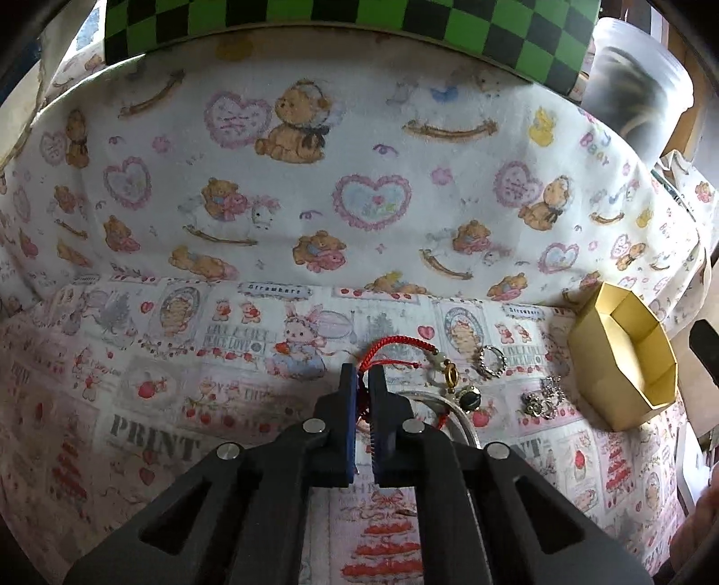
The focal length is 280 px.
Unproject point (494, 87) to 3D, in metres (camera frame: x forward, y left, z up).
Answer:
(0.076, -0.055, 0.086)

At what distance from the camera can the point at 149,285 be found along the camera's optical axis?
149 mm

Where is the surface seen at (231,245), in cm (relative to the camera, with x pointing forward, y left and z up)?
(14.0, 7.0, 3.1)

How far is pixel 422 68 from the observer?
0.244ft

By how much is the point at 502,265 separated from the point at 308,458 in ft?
0.504

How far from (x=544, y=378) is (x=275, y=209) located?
0.192 m

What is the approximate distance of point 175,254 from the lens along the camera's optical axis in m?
0.141

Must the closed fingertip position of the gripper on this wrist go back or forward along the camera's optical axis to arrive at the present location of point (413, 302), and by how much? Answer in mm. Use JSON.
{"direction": "forward", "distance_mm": 40}

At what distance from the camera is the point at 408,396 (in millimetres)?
132

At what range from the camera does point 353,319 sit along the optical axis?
156mm

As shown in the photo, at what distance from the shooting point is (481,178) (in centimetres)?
11.3

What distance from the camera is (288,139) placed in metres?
0.097

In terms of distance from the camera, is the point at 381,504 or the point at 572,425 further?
the point at 572,425

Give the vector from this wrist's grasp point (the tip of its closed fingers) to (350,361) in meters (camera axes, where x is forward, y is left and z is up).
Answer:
(0.009, 0.004, 0.004)

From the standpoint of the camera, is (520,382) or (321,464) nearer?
(321,464)

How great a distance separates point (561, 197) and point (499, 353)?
102mm

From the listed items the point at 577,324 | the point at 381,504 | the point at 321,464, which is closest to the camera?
the point at 321,464

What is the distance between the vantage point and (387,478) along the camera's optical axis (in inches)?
2.59

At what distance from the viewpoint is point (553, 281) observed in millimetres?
169

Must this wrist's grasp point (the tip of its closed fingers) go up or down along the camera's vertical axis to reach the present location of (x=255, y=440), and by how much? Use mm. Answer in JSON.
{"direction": "down", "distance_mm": 27}

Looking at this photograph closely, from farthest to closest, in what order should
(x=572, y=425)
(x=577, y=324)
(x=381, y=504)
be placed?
(x=577, y=324)
(x=572, y=425)
(x=381, y=504)

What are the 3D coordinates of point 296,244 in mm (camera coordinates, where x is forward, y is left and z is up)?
(143, 33, 30)

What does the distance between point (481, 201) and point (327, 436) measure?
12.4 cm

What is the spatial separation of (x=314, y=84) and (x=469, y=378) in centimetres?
16.2

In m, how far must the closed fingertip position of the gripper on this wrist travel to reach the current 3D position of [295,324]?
0.043

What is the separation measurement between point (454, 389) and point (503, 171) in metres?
0.114
